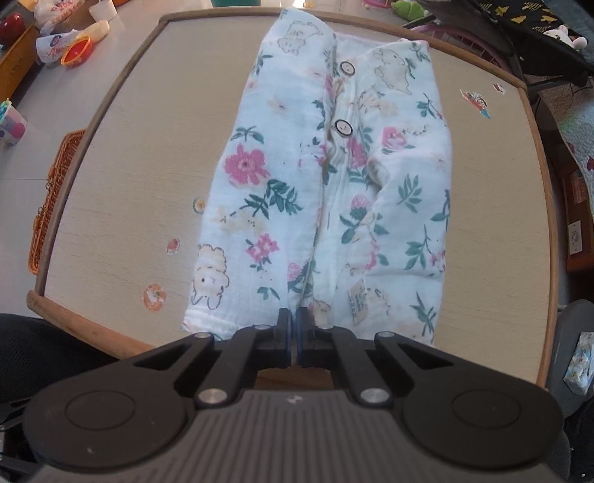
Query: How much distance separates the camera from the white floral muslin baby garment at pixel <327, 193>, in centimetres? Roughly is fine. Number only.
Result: 18
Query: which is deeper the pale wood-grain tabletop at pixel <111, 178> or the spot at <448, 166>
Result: pale wood-grain tabletop at pixel <111, 178>
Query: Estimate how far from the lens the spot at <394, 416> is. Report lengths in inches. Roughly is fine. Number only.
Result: 2
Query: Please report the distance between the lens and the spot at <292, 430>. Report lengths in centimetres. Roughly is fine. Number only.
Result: 5
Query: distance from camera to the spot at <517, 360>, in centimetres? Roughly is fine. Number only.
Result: 16
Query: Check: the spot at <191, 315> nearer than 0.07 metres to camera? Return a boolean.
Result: false
